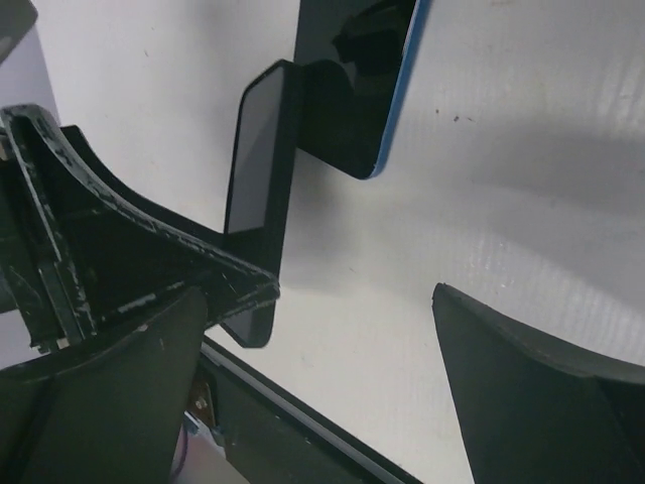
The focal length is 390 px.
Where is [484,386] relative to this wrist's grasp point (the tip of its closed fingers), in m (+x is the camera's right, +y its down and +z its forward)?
(0.044, 0.019, -0.047)

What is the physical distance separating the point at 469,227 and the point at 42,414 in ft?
0.550

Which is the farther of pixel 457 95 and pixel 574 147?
pixel 457 95

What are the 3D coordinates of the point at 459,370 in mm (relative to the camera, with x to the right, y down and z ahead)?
(42, 38, 121)

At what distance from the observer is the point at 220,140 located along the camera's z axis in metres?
0.293

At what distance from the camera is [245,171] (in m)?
0.232

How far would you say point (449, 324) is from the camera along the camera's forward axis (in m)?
0.130

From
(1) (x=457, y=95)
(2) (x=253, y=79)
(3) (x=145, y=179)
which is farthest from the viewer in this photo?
(3) (x=145, y=179)

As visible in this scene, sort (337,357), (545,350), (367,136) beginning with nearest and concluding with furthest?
1. (545,350)
2. (367,136)
3. (337,357)

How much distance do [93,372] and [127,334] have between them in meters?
0.020

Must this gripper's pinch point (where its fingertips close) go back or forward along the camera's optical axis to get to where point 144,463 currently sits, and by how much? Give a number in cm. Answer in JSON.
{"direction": "back", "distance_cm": 5.2}

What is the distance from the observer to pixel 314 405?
1.020ft

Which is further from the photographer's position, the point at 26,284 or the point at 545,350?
the point at 26,284

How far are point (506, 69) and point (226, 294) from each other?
14.8 cm

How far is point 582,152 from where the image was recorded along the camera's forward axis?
0.143 m

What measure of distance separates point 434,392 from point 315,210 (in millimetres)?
129

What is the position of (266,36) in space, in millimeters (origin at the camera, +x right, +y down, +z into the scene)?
(-34, -125, 232)

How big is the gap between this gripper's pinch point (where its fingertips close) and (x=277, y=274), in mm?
54

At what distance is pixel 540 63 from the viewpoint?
0.144m

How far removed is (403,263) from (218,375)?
27.8 cm

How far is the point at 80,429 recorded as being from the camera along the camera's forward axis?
0.237 ft

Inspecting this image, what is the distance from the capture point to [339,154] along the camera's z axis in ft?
0.699

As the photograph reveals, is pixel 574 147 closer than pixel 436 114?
Yes

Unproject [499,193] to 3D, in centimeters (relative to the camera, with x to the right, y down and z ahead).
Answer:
(7.5, -2.3, 16.8)

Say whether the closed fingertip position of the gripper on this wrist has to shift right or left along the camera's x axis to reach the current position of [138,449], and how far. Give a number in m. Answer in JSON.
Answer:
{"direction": "left", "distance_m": 0.044}

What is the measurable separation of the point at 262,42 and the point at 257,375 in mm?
273

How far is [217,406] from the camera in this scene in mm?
434
